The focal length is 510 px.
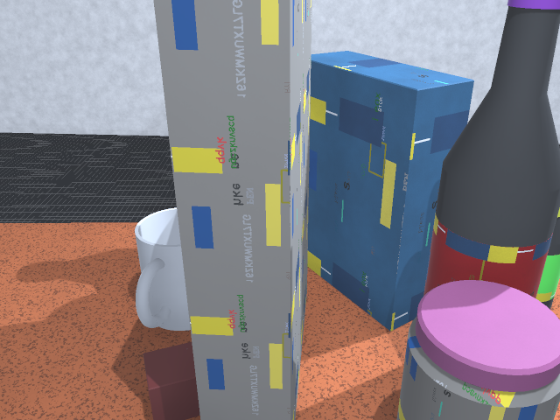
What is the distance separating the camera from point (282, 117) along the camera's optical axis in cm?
23.0

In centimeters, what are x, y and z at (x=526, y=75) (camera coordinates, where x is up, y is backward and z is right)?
(7.6, -27.8, 13.9)

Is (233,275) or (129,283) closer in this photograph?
(233,275)

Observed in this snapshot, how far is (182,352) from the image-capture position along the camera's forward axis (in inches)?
15.25

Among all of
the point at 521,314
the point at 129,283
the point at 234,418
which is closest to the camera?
the point at 521,314

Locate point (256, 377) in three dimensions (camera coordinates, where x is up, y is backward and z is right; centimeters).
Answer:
(-9.9, -30.2, -1.4)

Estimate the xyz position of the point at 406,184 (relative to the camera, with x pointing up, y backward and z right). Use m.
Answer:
(0.020, -0.394, 0.099)

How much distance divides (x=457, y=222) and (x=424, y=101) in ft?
0.340

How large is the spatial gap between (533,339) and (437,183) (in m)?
0.179

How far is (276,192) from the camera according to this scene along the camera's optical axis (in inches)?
9.73

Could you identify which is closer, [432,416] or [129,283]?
[432,416]

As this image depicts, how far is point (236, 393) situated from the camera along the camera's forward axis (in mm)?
310

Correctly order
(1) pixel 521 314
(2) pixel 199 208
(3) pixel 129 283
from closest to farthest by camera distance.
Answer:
(2) pixel 199 208 < (1) pixel 521 314 < (3) pixel 129 283

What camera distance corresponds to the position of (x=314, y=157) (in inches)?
19.46

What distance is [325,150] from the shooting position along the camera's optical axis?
0.476 metres

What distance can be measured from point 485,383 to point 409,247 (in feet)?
0.619

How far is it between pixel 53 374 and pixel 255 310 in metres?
0.236

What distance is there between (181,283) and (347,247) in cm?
15.7

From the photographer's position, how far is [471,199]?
301mm

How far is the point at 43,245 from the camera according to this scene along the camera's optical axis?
2.000ft

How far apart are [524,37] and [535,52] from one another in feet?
0.034

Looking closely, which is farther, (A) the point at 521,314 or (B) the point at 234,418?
(B) the point at 234,418

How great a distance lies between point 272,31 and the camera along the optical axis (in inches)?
8.42
